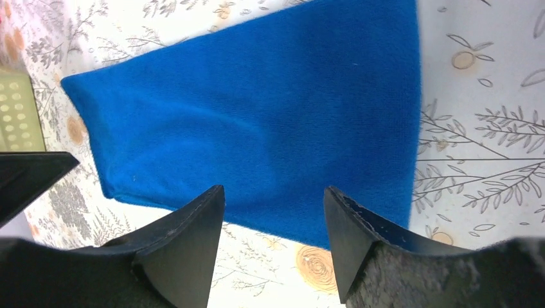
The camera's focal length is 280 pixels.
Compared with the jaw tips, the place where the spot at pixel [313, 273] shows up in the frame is lower.
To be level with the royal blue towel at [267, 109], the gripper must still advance 6.5 centimetres.
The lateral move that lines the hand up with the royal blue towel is 0.5 centimetres left.
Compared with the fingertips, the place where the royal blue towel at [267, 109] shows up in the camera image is higher.
